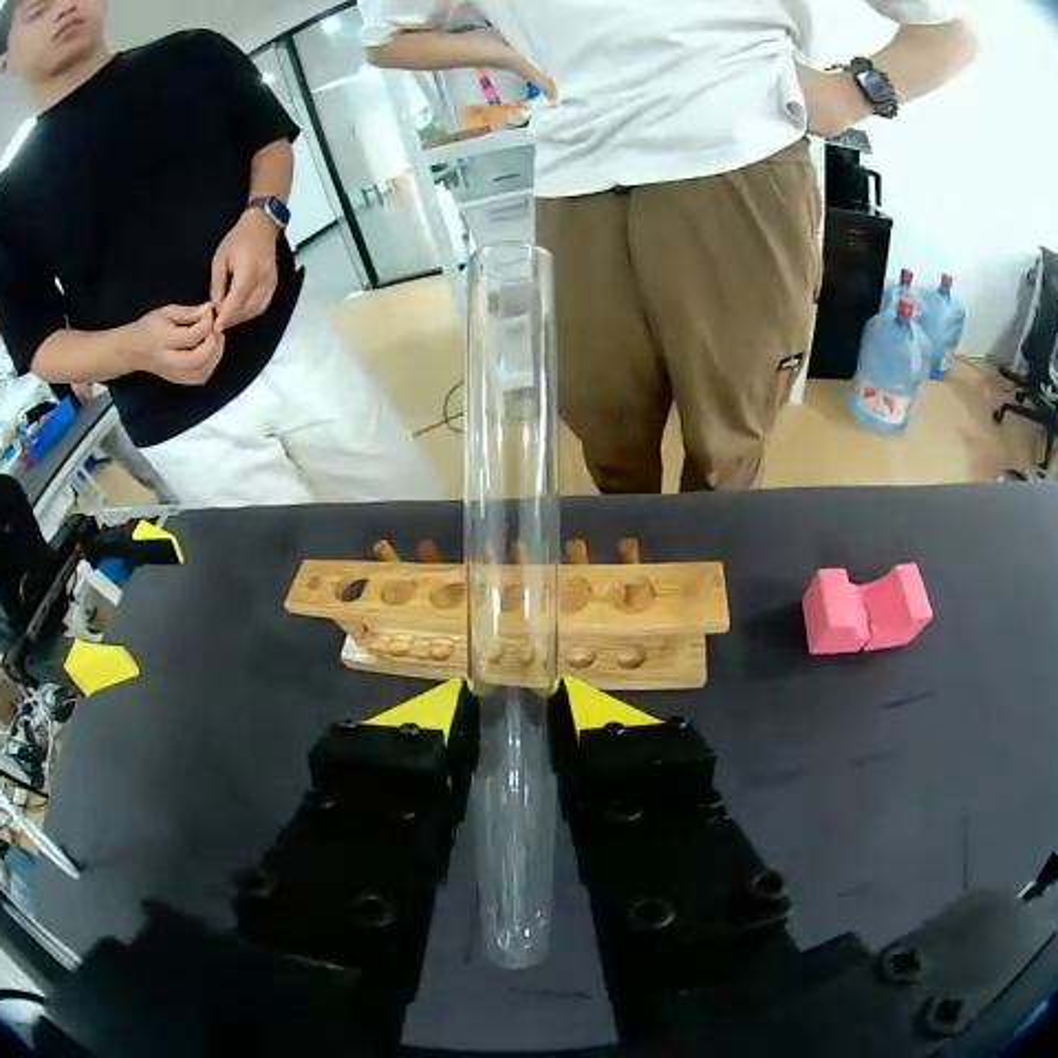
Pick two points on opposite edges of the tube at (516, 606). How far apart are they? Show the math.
Actual size: about 1.9 cm
Opposite edges: (468, 606), (556, 606)
Apparent size = 556 - 468 = 88 px
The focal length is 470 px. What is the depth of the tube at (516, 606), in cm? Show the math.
Distance from the camera = focal length * actual size / apparent size = 470 * 1.9 / 88 = 10.1 cm
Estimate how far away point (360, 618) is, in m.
0.24
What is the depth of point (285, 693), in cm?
29.6
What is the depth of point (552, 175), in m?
0.44
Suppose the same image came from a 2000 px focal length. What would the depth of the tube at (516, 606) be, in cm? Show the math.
Distance from the camera = focal length * actual size / apparent size = 2000 * 1.9 / 88 = 43.2 cm
